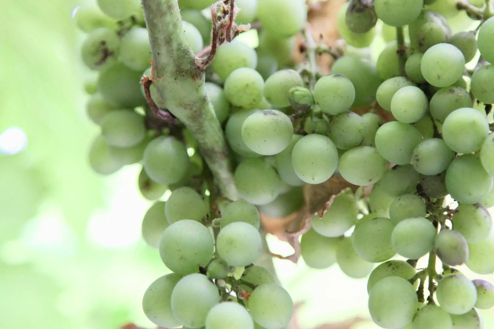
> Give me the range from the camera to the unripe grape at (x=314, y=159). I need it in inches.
Roughly 7.2 inches.
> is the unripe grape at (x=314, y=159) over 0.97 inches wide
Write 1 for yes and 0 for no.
0
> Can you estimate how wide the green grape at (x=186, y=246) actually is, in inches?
It measures about 0.6 inches.
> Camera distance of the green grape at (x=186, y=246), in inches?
7.1 inches or so.
